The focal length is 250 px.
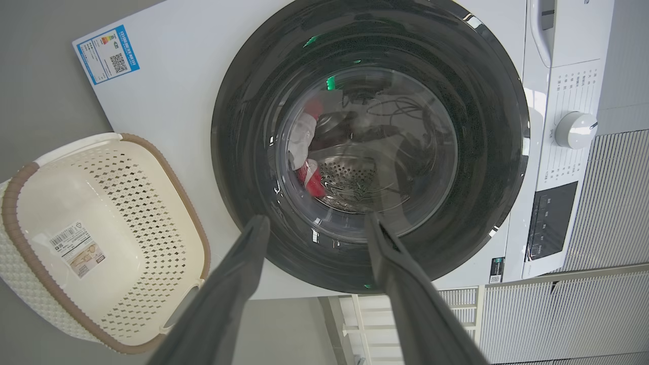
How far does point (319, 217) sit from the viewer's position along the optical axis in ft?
1.52

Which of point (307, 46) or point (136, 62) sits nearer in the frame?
point (307, 46)

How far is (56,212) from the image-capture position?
0.34m

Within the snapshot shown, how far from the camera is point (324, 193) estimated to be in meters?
0.49

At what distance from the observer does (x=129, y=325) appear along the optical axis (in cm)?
34.3

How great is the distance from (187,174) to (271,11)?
299 mm

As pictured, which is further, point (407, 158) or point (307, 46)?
point (407, 158)

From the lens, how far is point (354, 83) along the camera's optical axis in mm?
372

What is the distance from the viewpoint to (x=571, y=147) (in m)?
0.35

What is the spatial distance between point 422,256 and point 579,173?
28.0cm

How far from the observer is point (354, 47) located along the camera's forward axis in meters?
0.30

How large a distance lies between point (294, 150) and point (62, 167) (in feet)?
1.15

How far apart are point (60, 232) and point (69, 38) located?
1.000ft

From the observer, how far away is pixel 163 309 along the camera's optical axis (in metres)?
0.37

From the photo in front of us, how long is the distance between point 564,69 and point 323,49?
33.1 cm

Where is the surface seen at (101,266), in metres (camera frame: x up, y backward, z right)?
(-0.147, -0.390, -0.357)

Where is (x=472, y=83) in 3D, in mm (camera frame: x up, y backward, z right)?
(118, -311, 191)

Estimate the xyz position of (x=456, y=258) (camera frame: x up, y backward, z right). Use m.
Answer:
(-0.130, -0.390, 0.212)

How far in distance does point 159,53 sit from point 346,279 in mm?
462

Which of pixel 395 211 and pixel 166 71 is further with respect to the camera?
pixel 395 211

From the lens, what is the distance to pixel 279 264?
0.44 metres
